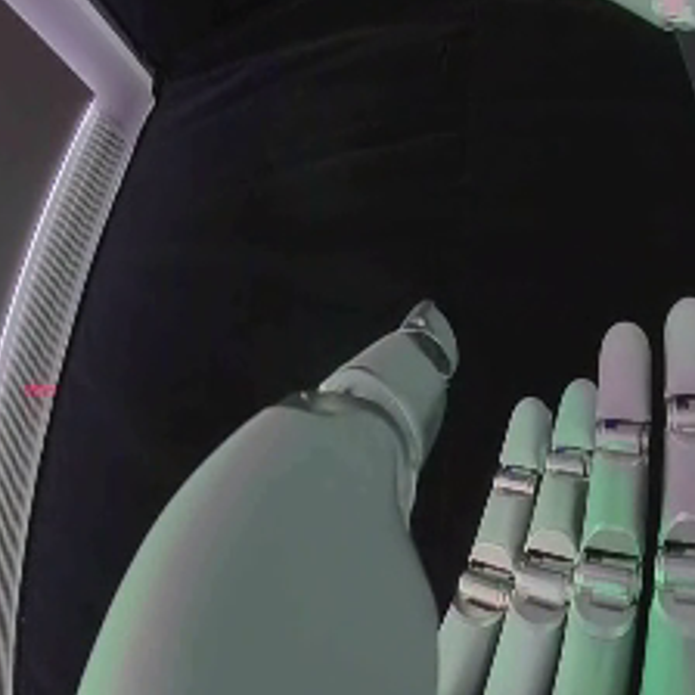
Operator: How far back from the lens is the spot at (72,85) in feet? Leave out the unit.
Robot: 4.7
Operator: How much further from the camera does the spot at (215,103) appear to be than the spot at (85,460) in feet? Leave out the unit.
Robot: 1.2
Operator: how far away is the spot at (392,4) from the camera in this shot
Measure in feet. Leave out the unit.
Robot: 4.0
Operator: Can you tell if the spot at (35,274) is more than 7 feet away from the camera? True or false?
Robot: false
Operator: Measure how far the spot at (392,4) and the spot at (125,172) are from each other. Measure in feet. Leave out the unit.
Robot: 3.5
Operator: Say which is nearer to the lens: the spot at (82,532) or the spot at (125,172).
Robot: spot at (82,532)
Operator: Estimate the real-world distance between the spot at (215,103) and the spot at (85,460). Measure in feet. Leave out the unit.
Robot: 3.3
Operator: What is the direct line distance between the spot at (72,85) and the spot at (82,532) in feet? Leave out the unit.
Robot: 4.5
